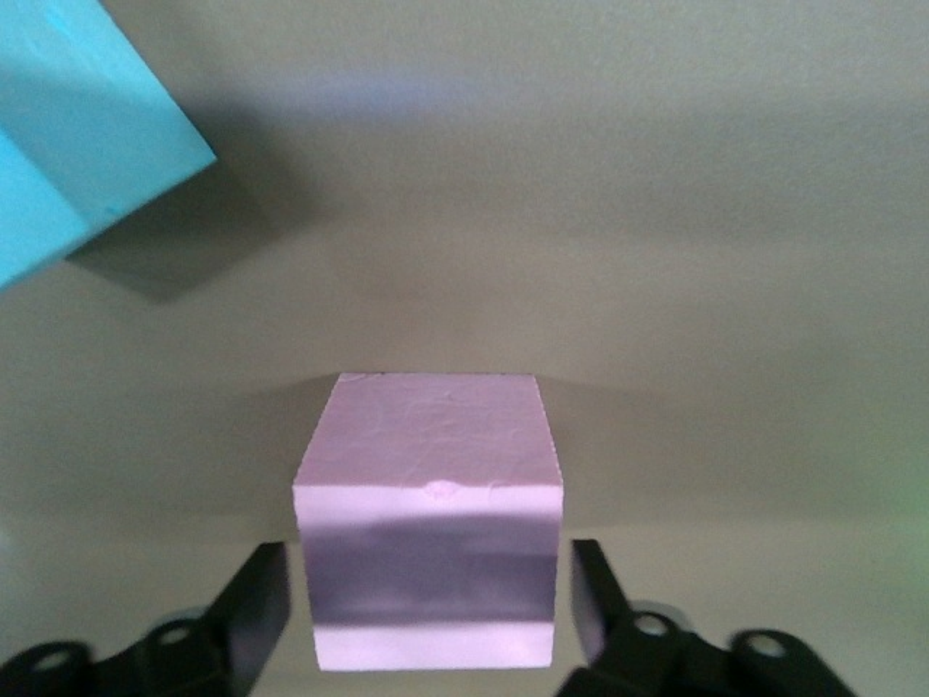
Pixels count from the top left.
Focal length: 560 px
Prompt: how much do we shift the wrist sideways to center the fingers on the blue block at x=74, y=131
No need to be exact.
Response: left by 2 inches

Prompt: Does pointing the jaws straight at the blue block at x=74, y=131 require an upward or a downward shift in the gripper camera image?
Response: up

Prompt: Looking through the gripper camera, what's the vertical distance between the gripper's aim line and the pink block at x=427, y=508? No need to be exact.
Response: up by 1 inch

